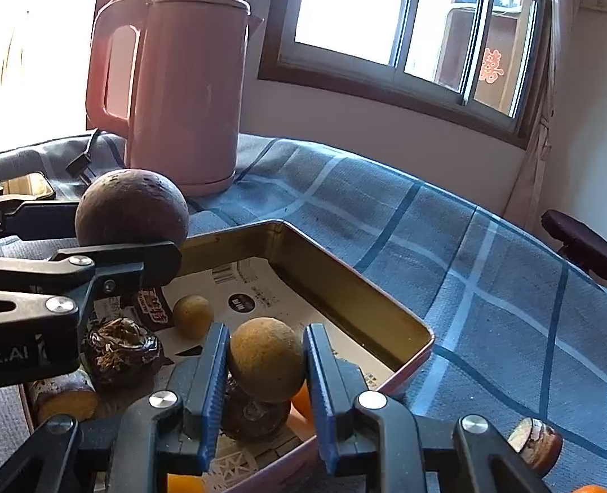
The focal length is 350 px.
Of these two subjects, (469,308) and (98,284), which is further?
(469,308)

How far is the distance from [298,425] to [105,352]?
0.104 meters

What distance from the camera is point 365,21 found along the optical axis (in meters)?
1.161

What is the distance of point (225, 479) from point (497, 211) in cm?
239.3

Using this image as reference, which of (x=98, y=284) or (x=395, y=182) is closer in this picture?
(x=98, y=284)

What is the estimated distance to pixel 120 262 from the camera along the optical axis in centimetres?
10.7

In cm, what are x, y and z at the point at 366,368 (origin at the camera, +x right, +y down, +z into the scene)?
(4.1, 7.7, 20.7)

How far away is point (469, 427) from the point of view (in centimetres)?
6.5

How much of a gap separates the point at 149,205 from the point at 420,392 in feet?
0.625

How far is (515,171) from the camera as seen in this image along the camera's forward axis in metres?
1.942

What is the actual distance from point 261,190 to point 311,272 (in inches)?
7.12

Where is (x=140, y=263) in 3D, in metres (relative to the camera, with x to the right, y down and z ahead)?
(-0.058, 0.006, 0.113)

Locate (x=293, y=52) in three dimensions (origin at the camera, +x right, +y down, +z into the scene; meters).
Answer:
(-0.020, -0.676, 1.075)

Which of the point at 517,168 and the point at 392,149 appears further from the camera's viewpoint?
the point at 517,168

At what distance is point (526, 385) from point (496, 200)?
83.83 inches

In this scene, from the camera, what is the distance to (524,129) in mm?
1807

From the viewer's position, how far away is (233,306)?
231 mm

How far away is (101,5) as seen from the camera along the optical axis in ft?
2.261

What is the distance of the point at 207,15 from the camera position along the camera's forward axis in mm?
285

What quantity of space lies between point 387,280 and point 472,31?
69.45 inches

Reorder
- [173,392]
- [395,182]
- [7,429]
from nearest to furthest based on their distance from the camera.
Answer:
1. [173,392]
2. [7,429]
3. [395,182]

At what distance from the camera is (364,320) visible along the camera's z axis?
22.5 cm

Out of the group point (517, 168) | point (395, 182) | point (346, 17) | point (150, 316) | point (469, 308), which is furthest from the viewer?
point (517, 168)
